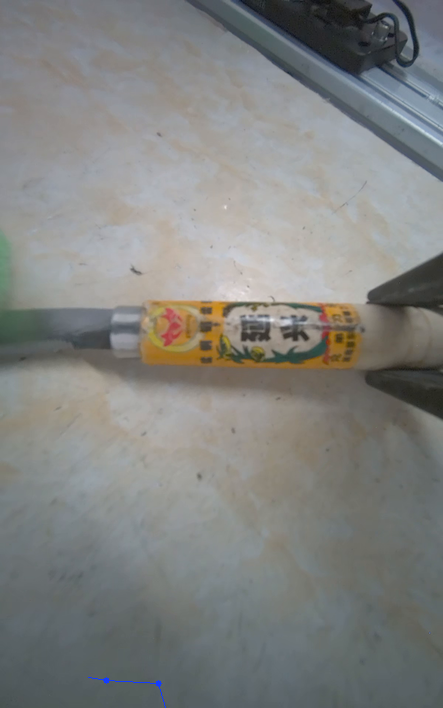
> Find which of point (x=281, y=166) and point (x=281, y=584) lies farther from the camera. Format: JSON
{"result": "point (x=281, y=166)"}
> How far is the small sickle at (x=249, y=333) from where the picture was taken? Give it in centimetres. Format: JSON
{"result_cm": 7}
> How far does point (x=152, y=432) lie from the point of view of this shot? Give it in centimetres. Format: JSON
{"result_cm": 8}
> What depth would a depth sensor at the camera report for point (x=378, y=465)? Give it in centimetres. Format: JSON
{"result_cm": 8}
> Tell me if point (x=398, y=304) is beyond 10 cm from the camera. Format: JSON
{"result": false}
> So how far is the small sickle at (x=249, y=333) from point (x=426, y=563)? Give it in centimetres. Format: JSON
{"result_cm": 9}
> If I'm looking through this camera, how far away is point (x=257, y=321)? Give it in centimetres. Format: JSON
{"result_cm": 7}
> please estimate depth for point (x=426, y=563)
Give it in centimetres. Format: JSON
{"result_cm": 7}
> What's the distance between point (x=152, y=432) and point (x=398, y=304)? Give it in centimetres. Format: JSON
{"result_cm": 8}
